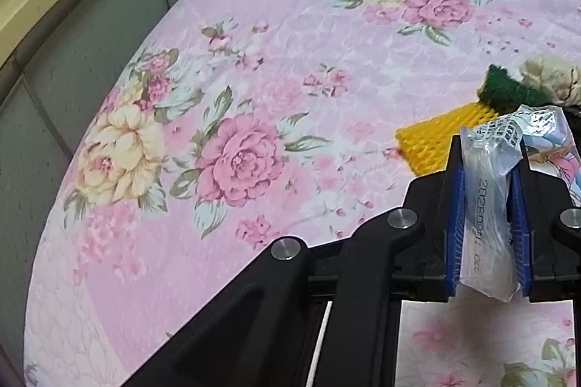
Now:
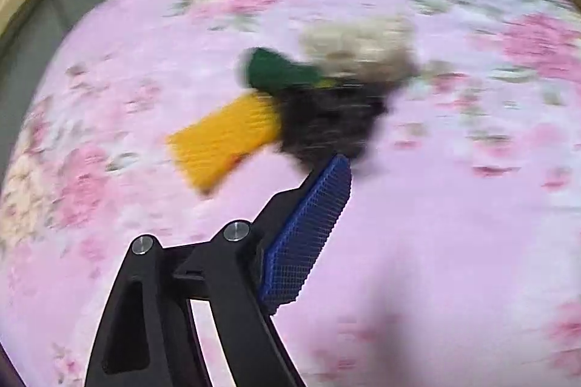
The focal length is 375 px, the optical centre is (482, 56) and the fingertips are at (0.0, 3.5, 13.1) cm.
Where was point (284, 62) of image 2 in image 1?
[515, 82]
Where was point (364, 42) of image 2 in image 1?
out of view
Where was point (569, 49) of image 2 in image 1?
out of view
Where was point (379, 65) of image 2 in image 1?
out of view
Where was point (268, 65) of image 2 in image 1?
[506, 83]
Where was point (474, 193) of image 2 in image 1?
out of view
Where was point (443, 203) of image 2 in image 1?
out of view
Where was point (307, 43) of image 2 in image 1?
[528, 69]
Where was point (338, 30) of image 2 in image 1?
[565, 64]
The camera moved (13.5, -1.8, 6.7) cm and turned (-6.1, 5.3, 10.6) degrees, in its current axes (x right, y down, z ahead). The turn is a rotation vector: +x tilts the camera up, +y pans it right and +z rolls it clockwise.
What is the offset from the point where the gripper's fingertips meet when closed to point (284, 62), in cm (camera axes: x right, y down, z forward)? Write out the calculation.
Match in image 1: (515, 82)
Lens distortion: too large to triangulate
Depth by eye ≈ 22.3 cm
Right of the camera ≈ -13.0 cm
Down from the camera ≈ 0.4 cm
Offset = (right, down, depth) − fingertips = (-13.0, 0.4, 22.3) − (0.0, 3.5, 13.1) = (-13.0, -3.1, 9.2) cm
Between the fingers? no
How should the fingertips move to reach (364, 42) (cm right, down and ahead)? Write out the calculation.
Match in image 1: out of view, so can't triangulate
Depth by eye ≈ 23.6 cm
Right of the camera ≈ -7.7 cm
Down from the camera ≈ -1.0 cm
Offset = (right, down, depth) − fingertips = (-7.7, -1.0, 23.6) − (0.0, 3.5, 13.1) = (-7.7, -4.5, 10.5) cm
Between the fingers? no
